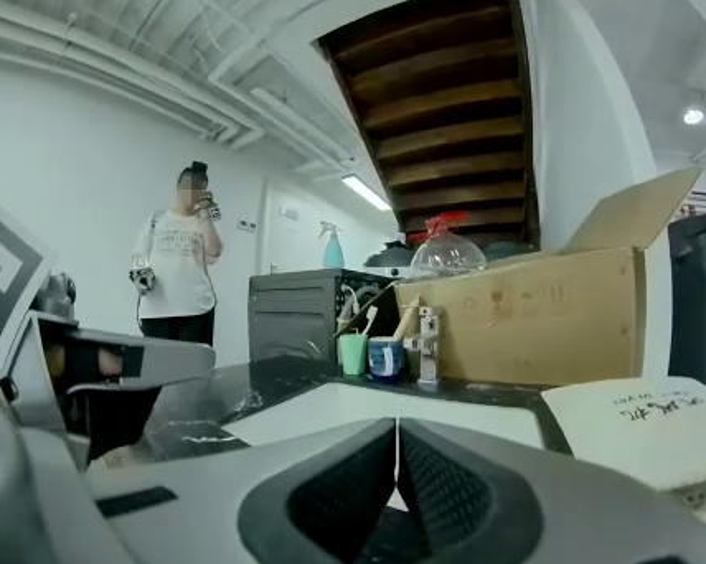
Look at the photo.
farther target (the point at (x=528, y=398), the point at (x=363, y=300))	point at (x=363, y=300)
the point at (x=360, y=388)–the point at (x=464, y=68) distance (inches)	75.8
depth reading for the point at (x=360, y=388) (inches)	20.9
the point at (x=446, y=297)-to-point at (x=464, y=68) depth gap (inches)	28.3
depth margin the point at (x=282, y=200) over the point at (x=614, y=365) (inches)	101.7
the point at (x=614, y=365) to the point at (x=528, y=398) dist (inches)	8.3
